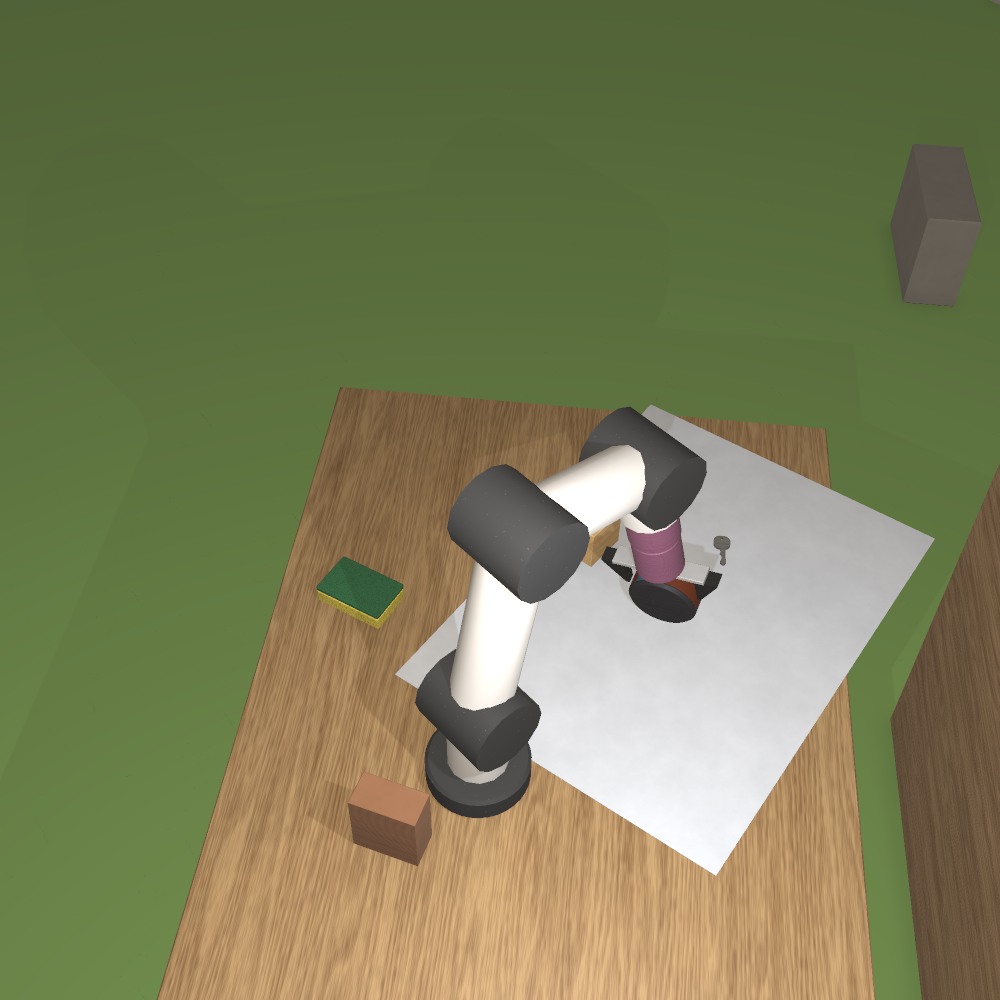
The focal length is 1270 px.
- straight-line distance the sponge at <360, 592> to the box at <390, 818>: 0.36 m
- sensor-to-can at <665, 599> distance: 1.51 m
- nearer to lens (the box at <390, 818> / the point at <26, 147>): The box at <390, 818>
